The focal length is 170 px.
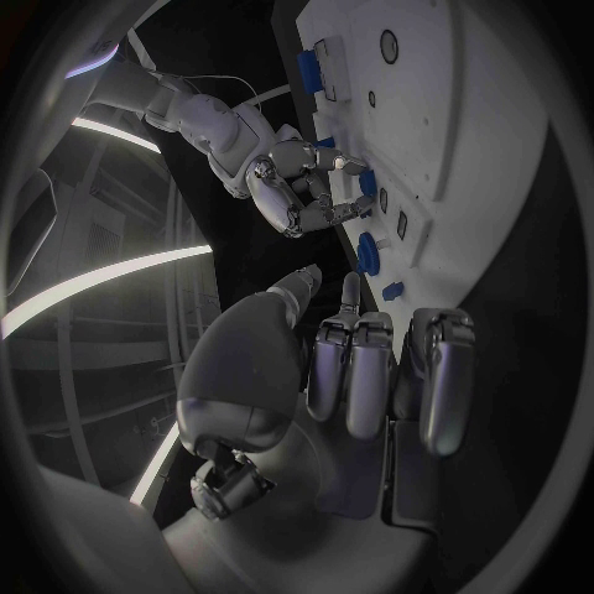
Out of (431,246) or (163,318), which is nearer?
(431,246)

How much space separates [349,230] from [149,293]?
116.96 inches

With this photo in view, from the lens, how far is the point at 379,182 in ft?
0.493

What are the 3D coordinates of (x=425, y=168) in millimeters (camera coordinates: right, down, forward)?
(83, -68, 81)

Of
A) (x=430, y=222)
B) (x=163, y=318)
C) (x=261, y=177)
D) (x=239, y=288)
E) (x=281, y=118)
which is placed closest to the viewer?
(x=430, y=222)

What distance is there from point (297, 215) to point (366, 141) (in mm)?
111

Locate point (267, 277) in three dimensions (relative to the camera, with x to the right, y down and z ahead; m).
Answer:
(-0.299, -0.152, 1.596)

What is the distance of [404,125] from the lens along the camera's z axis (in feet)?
0.271

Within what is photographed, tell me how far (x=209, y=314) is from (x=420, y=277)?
3852 millimetres

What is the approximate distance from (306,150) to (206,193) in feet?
5.223

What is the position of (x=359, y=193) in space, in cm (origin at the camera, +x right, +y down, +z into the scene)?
(9.4, -13.0, 23.6)

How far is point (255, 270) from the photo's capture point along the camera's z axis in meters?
1.595

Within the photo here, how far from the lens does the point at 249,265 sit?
1609 mm

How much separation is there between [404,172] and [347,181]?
0.154m

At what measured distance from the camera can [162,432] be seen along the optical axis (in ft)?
5.270

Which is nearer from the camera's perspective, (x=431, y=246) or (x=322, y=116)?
(x=431, y=246)

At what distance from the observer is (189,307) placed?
2.922 meters

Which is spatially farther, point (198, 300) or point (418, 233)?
point (198, 300)

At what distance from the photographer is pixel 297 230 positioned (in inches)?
7.07

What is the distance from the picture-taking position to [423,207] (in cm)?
10.5

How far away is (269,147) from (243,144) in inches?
1.18

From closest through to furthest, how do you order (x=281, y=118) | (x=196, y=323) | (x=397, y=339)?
(x=397, y=339), (x=281, y=118), (x=196, y=323)

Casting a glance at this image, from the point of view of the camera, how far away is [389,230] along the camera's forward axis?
0.538 feet
